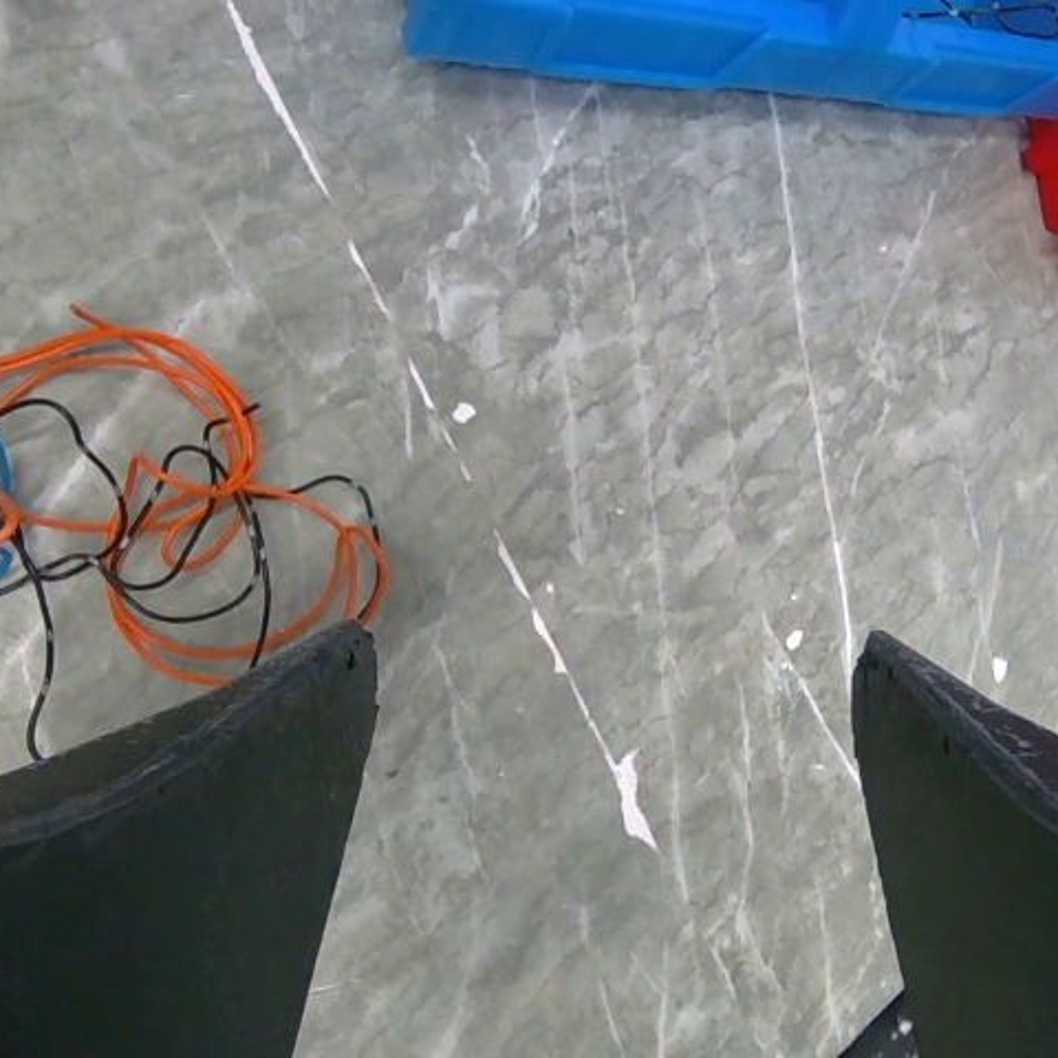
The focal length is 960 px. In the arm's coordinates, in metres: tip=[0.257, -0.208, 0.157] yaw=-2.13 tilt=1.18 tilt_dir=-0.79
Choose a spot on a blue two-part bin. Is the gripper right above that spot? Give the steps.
Blue two-part bin: at (838, 49)
Spot straight below the gripper: (382, 694)
Gap right in the picture ≈ 0.122 m
Gap up in the picture ≈ 0.222 m
Picture right, in the arm's axes = (cos(yaw), sin(yaw)) = (cos(-2.13), sin(-2.13)) = (-0.531, -0.848)
Picture up, in the arm's axes = (-sin(yaw), cos(yaw)) = (0.848, -0.531)
Move = gap right · picture right + gap up · picture up = 0.122 · (-0.531, -0.848) + 0.222 · (0.848, -0.531) = (0.123, -0.221) m
Target = tip + move = (0.257, -0.208) + (0.123, -0.221) = (0.380, -0.429) m
Distance to move = √(0.123² + (-0.221)²) = 0.253 m
Lined up (within 0.02 m)? 0.253 ≥ 0.02, so no
